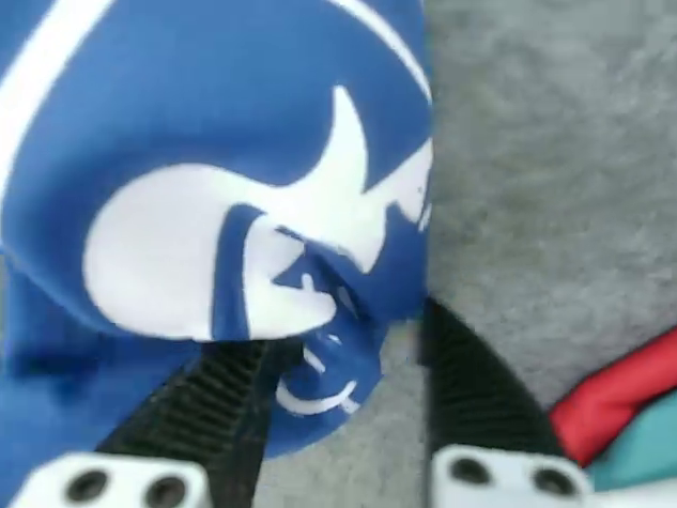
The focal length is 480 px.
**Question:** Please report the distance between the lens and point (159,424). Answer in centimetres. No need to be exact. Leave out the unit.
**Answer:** 9

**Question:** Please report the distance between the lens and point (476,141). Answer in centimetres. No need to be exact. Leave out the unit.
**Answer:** 13

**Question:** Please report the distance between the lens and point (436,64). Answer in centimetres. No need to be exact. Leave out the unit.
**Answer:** 12

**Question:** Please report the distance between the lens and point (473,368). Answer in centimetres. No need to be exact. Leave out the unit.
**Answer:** 10

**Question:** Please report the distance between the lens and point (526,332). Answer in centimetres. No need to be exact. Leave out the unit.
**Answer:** 16

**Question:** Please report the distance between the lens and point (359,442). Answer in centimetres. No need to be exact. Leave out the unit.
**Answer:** 20

